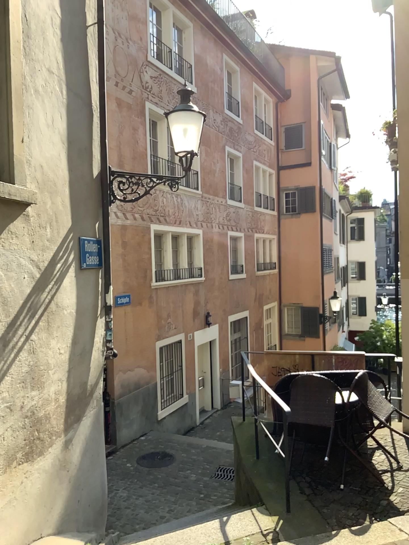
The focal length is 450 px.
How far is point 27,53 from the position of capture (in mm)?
3514

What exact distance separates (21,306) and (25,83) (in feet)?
5.57

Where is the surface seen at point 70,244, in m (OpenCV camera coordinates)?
(-1.23, -0.24, 4.13)

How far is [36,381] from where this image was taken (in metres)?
3.55

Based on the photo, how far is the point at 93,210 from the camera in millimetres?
4664

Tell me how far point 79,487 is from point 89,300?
1852 millimetres

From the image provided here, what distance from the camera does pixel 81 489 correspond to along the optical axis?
15.0 ft

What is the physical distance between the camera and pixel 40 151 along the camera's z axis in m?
3.61

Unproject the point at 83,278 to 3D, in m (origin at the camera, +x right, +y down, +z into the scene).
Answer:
(-1.19, 0.08, 4.41)

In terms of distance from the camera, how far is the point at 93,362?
4.70 meters

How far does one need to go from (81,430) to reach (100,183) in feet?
8.24

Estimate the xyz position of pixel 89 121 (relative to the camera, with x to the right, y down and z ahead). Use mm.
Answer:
(-1176, -1519, 4609)

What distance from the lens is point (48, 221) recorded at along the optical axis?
373 cm

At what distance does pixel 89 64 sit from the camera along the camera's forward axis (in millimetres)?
4656

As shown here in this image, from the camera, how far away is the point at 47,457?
12.2ft
